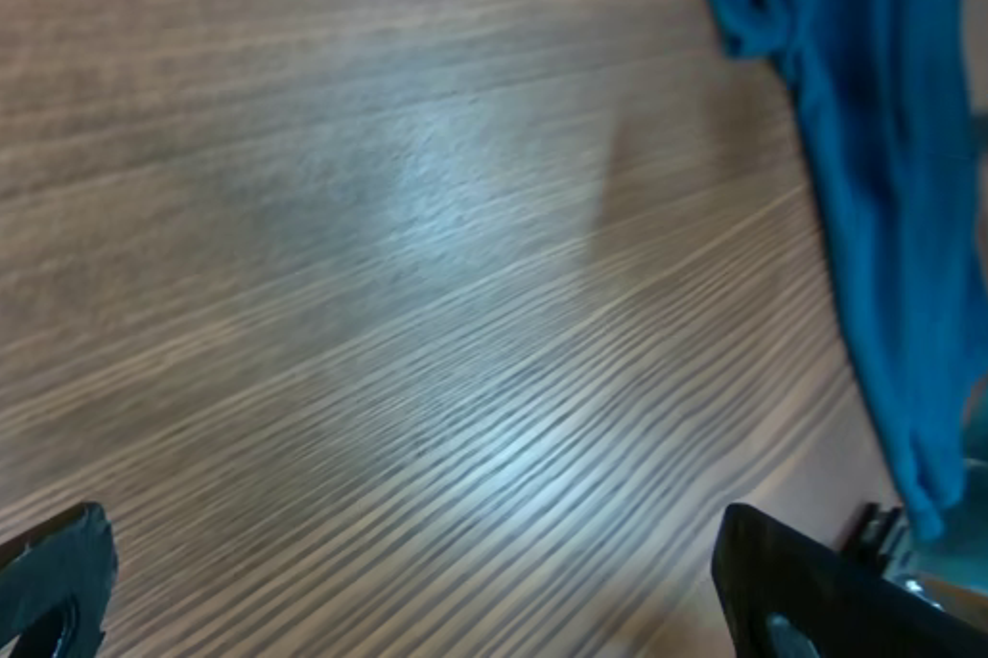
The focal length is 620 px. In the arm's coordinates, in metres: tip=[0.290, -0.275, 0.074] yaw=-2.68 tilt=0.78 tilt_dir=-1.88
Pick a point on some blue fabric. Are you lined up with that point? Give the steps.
Blue fabric: at (850, 25)
Going straight down, the gripper lands at: (227, 455)
Offset right in the picture ≈ 0.346 m
Offset up in the picture ≈ 0.221 m
Picture right, in the arm's axes = (cos(yaw), sin(yaw)) = (cos(-2.68), sin(-2.68)) = (-0.895, -0.445)
Picture up, in the arm's axes = (-sin(yaw), cos(yaw)) = (0.445, -0.895)
Move = offset right * picture right + offset up * picture up = 0.346 * (-0.895, -0.445) + 0.221 * (0.445, -0.895) = (-0.211, -0.352) m
Target = tip + move = (0.290, -0.275) + (-0.211, -0.352) = (0.079, -0.627) m
Distance to move = sqrt((-0.211)^2 + (-0.352)^2) = 0.410 m
Lined up (within 0.02 m)? 0.410 >= 0.02, so no
